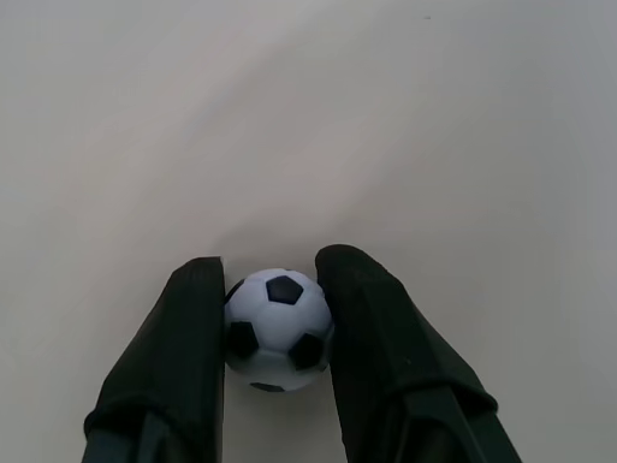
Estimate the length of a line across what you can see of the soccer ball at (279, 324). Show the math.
Physical size ≈ 2.1 cm
Edges: (279, 268), (279, 391)
Size in the image = 391 - 268 = 123 px
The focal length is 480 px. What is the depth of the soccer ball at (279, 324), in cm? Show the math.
Depth = focal length · physical size / size in the image = 480 · 2.1 / 123 = 8.2 cm
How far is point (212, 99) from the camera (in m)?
0.118
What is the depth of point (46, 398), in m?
0.092
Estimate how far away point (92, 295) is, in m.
0.100
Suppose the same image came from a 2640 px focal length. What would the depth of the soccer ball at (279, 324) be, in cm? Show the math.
Depth = focal length · physical size / size in the image = 2640 · 2.1 / 123 = 45.1 cm
